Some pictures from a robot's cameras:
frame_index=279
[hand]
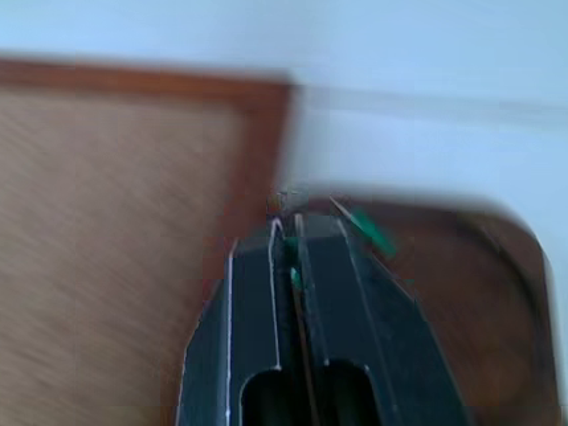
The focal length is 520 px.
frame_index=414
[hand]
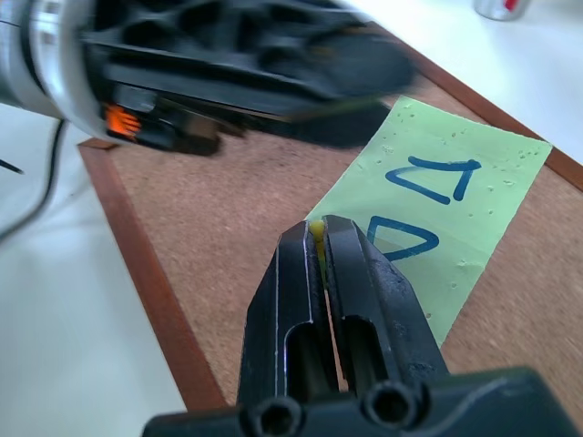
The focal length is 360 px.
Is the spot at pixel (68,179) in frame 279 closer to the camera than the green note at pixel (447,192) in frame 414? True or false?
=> False
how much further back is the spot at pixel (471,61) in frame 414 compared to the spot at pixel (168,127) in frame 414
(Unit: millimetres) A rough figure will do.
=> 223
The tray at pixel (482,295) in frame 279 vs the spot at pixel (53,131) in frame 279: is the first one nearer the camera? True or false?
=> True
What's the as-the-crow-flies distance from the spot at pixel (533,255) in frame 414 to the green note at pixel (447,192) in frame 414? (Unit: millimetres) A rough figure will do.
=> 149
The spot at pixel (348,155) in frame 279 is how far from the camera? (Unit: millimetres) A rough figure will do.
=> 197
